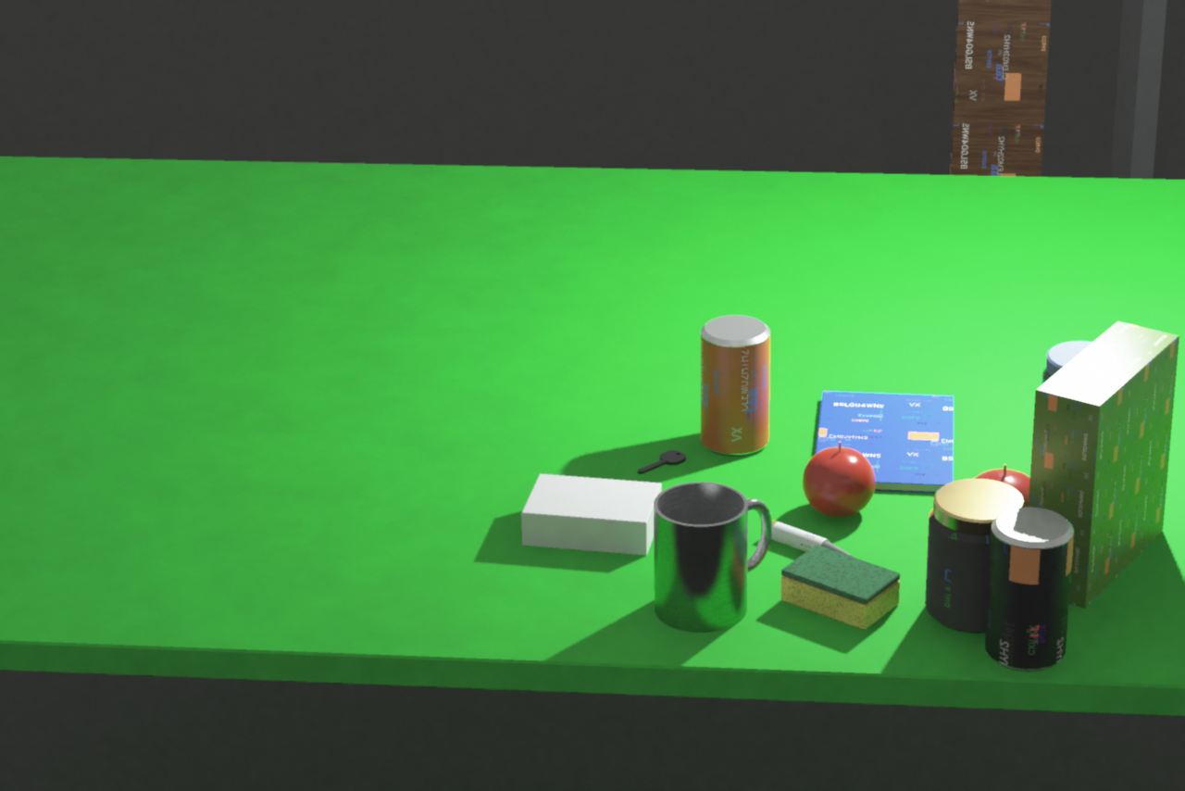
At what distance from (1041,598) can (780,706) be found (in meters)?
1.39

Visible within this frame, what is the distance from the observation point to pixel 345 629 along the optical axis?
88.88 inches

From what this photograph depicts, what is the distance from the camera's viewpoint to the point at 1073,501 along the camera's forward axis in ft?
7.32

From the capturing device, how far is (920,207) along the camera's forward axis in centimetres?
309.4

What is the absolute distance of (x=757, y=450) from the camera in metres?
2.53

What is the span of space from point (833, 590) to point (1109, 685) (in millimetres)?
243

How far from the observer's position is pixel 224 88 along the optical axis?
5.76 metres

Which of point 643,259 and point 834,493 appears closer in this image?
point 834,493

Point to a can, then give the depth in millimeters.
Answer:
[734, 385], 2495 millimeters

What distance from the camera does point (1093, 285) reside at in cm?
288.1

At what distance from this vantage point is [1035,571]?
2.13 metres

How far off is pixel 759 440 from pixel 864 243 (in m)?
0.54

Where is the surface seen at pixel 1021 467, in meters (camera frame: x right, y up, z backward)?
(0.405, -0.068, -2.502)

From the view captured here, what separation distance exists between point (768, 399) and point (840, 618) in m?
0.34

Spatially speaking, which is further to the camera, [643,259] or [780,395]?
[643,259]

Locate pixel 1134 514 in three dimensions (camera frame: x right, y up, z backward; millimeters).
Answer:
(472, -104, -2313)

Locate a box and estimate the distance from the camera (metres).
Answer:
(590,514), 2.363 metres

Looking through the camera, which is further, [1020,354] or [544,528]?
[1020,354]

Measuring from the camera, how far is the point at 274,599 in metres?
2.31
